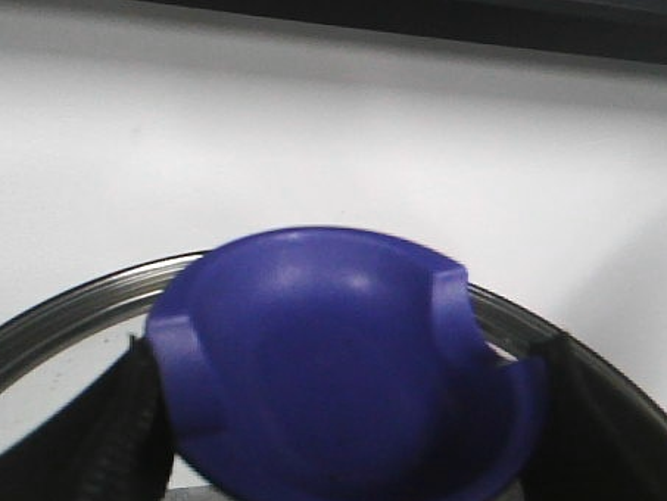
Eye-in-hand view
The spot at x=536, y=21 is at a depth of 0.27 m.
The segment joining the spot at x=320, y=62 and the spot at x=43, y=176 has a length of 0.13 m.
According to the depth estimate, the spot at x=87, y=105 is 0.30 m from the camera.
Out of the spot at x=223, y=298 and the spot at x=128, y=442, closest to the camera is the spot at x=128, y=442.
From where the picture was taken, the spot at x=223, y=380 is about 0.11 m away.
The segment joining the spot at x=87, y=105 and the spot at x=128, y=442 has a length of 0.24 m.
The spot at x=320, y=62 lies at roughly 0.32 m from the camera.
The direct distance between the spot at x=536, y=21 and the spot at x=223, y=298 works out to 0.20 m.
